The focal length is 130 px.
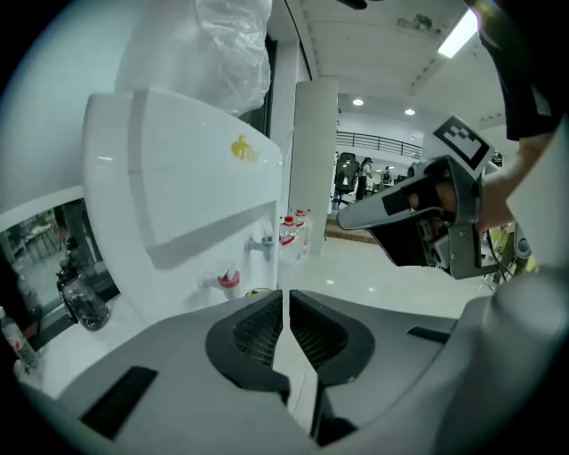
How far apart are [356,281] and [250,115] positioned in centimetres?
202.7

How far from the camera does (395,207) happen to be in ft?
0.361

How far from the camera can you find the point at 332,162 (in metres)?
1.186

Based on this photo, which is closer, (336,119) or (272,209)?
(272,209)

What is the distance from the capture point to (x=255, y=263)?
0.979 feet

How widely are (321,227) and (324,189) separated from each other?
39.1 cm

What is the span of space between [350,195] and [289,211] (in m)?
2.499

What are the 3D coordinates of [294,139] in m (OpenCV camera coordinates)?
(0.103, -0.890, 1.210)

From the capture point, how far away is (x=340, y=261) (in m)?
1.469

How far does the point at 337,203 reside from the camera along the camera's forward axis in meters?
3.240

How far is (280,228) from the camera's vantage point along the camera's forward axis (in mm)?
1026

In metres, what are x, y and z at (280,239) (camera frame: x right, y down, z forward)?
(-0.023, 0.072, 0.770)

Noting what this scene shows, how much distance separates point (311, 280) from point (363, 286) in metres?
0.493

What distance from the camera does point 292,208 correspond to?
1.420 metres

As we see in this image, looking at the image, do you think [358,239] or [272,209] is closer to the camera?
[272,209]

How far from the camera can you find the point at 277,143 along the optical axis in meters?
1.263

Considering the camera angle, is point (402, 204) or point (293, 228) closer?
point (402, 204)

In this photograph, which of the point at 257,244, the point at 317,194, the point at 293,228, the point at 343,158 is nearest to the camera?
the point at 257,244

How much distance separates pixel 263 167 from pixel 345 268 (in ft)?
4.680

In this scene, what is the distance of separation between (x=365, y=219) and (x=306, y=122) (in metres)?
1.441

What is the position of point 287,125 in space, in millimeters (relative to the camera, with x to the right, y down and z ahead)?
(31, -1035, 1177)

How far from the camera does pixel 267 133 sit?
1.234 m

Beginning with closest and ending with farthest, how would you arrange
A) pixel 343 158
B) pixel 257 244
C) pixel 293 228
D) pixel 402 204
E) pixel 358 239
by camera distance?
pixel 402 204, pixel 257 244, pixel 293 228, pixel 358 239, pixel 343 158
